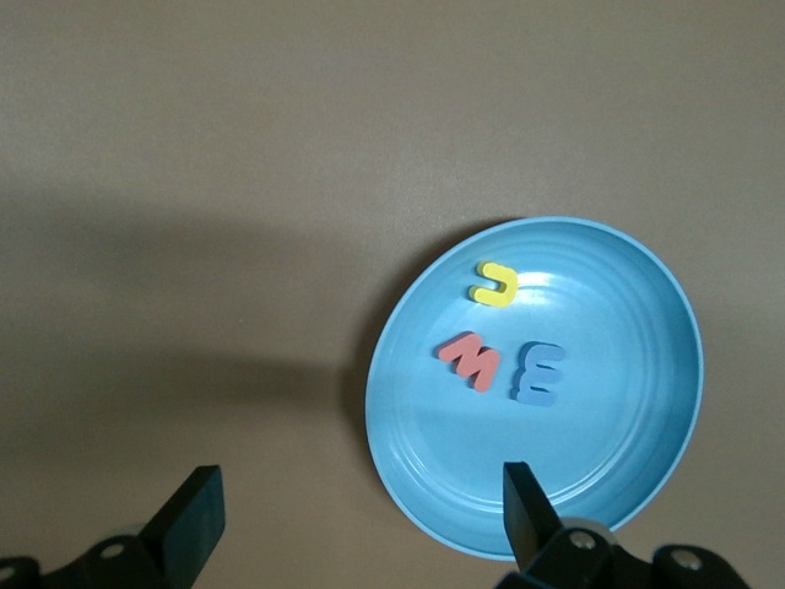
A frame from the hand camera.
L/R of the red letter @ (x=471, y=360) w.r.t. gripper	Right
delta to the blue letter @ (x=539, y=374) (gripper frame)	Right: 3.7 inches, up: 0.1 inches, forward: 4.4 inches
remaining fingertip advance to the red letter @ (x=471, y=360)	4.0 inches
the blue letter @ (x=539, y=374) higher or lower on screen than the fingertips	Higher
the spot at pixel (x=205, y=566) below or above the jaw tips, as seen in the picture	Below
